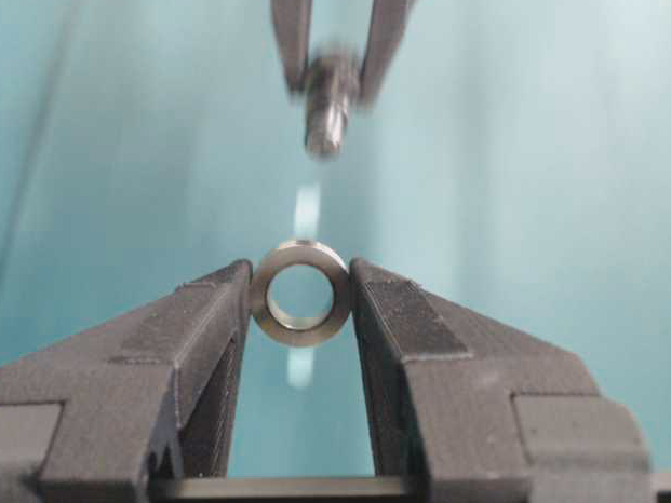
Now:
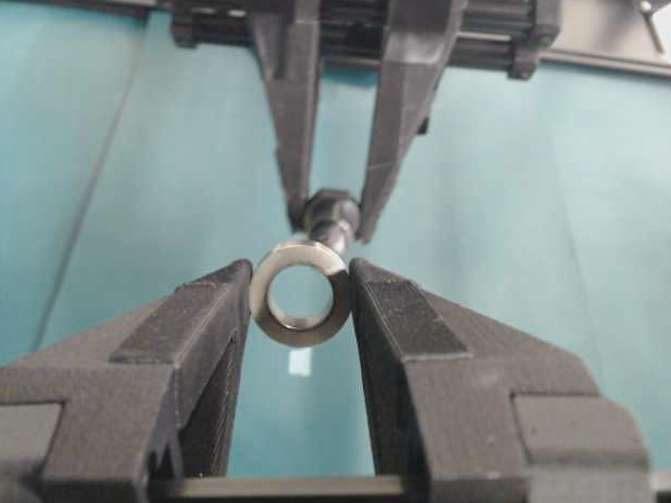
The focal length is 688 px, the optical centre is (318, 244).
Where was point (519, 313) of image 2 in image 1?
[531, 207]
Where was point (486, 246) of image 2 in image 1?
[499, 138]
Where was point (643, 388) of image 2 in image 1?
[658, 282]
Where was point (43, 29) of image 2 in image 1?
out of view
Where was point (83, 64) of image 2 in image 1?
out of view
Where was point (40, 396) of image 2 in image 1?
on the gripper
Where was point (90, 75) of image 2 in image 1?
out of view
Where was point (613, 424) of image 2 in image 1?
on the gripper
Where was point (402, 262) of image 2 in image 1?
[410, 154]
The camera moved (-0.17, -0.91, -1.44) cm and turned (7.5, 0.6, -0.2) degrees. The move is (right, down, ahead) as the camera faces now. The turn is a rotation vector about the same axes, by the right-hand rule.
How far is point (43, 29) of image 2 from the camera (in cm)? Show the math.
Same point in image 1: out of view, so can't triangulate
Depth ≈ 47.8 cm
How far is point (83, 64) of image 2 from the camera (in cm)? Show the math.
Same point in image 1: out of view, so can't triangulate
Depth ≈ 45.6 cm
